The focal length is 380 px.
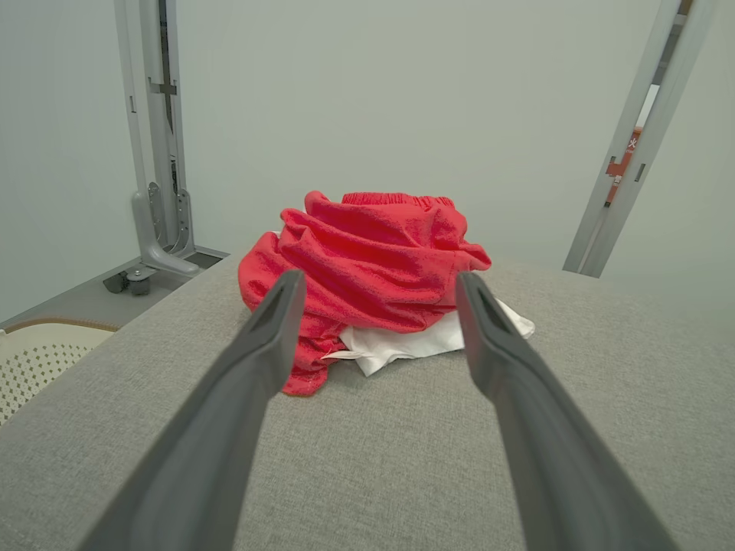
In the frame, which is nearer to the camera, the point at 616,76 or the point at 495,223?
the point at 616,76

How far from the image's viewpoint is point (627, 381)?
12.29 inches

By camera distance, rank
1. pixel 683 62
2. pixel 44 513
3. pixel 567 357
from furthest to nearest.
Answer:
pixel 683 62
pixel 567 357
pixel 44 513

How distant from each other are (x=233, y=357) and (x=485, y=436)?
231 millimetres

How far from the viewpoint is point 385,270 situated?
286 mm

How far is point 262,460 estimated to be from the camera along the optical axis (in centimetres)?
23.3

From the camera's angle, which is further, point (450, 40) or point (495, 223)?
point (495, 223)

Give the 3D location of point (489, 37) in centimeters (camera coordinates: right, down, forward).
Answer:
(22.8, -44.3, 67.4)

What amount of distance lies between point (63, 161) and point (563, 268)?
41.61 inches

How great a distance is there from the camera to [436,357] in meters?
0.315

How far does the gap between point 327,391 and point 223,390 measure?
21.7 cm

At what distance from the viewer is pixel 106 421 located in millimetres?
249

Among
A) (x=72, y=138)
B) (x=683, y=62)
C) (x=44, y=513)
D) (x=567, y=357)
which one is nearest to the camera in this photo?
(x=44, y=513)

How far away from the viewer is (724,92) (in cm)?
60.5

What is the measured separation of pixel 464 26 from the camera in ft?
2.223

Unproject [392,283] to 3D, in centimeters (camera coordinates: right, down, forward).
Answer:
(1.9, 0.6, 28.6)

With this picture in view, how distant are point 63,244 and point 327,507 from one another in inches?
32.88

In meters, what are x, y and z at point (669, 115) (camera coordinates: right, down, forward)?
(0.544, -0.288, 0.646)

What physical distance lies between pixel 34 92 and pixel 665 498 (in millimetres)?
987

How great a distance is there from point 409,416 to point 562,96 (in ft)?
2.268

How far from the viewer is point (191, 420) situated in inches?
2.48

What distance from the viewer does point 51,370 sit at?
65.2cm

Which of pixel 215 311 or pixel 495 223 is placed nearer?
pixel 215 311
